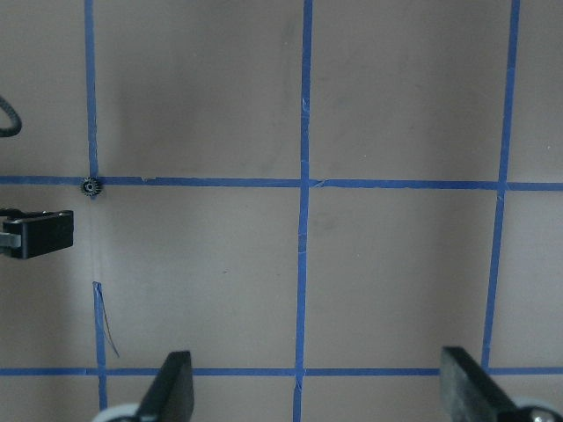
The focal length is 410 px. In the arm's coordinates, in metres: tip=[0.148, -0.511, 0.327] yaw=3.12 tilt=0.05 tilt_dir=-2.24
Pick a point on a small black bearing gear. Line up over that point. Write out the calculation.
Small black bearing gear: pixel (91, 186)
Going straight down, the gripper lands at: (286, 239)
Error right in the image ≈ -0.226 m
Error up in the image ≈ 0.069 m
Image right, in the arm's axes = (cos(yaw), sin(yaw)) = (cos(3.12), sin(3.12)) = (-1.000, 0.022)
Image up, in the arm's axes = (-sin(yaw), cos(yaw)) = (-0.022, -1.000)
Move = error right × image right + error up × image up = -0.226 × (-1.000, 0.022) + 0.069 × (-0.022, -1.000) = (0.224, -0.074) m
Target = tip + move = (0.148, -0.511) + (0.224, -0.074) = (0.372, -0.585) m
Length of the move = √(0.224² + (-0.074)²) = 0.236 m
Lined up already (within 0.02 m)? 0.236 ≥ 0.02, so no
